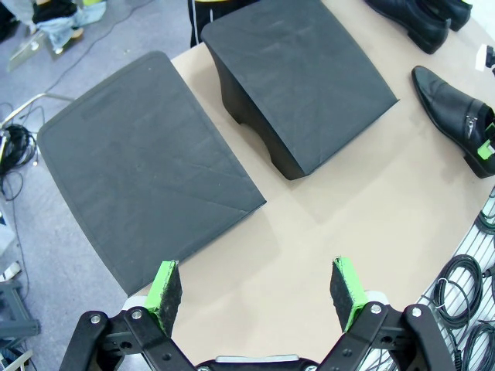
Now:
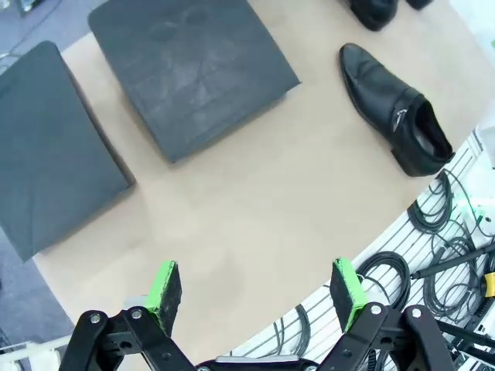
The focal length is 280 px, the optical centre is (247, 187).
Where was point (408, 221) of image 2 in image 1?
[474, 225]
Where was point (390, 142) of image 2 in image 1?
[463, 149]
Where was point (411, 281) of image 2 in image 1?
[483, 280]
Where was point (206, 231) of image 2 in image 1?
[330, 244]
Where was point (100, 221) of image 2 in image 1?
[218, 244]
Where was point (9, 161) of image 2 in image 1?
[115, 178]
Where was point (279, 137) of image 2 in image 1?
[380, 152]
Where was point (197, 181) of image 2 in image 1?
[317, 196]
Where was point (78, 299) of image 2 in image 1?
[189, 332]
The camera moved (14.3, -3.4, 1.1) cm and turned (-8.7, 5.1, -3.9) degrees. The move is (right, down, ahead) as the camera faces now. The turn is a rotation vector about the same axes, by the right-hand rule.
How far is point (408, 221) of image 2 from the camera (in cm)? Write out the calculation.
Match in image 1: (474, 225)
Lens distortion: too large to triangulate
Estimated depth ~ 60.6 cm
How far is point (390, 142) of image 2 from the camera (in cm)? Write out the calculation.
Match in image 1: (463, 149)
Lens distortion: too large to triangulate
Estimated depth ~ 44.0 cm
